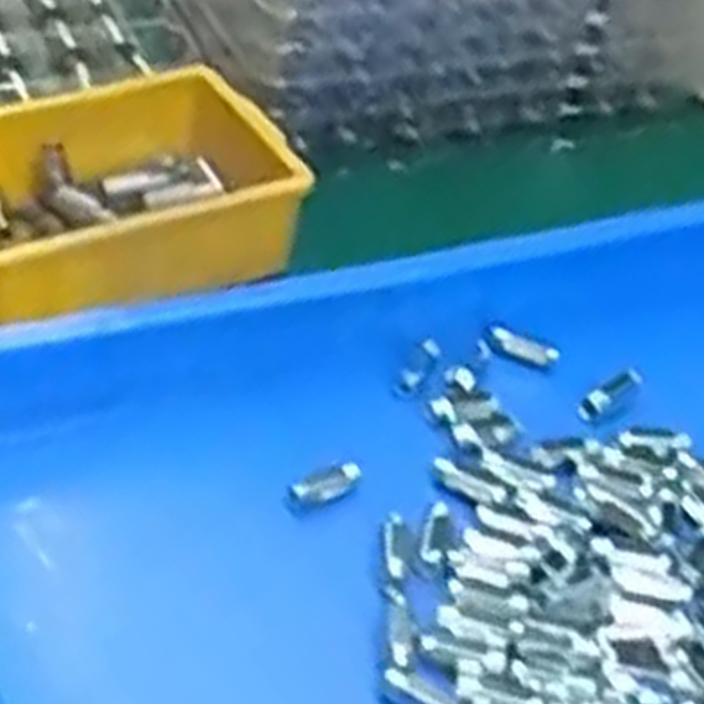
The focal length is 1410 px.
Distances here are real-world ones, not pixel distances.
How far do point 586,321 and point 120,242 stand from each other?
0.196 m

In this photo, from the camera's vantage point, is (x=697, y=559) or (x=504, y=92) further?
(x=504, y=92)

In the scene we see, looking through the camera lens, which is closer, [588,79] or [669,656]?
[669,656]

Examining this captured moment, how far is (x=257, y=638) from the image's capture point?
469mm

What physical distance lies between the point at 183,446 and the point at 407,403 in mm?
94

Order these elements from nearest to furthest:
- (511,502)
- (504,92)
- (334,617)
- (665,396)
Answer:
(334,617) < (511,502) < (665,396) < (504,92)

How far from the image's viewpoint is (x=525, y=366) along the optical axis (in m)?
0.584

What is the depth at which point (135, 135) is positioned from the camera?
2.064 ft

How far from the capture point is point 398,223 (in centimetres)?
68.6

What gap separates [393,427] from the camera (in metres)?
0.538

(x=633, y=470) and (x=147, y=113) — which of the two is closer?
(x=633, y=470)

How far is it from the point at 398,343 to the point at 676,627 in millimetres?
156

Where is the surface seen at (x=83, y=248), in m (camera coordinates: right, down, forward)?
(-0.102, -0.040, 0.530)

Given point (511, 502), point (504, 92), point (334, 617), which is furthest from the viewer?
point (504, 92)

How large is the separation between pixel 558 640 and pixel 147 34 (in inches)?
15.48

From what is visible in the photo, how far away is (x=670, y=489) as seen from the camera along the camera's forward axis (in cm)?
53.9

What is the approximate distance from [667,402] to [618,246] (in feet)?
0.240

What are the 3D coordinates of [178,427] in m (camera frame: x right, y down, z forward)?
(-0.063, 0.027, 0.511)

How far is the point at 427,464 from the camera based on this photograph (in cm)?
53.1

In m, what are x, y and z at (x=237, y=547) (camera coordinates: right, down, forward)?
(-0.040, 0.068, 0.492)

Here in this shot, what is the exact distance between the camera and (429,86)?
0.681 meters

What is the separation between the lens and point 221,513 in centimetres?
49.8

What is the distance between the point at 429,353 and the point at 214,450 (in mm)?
111
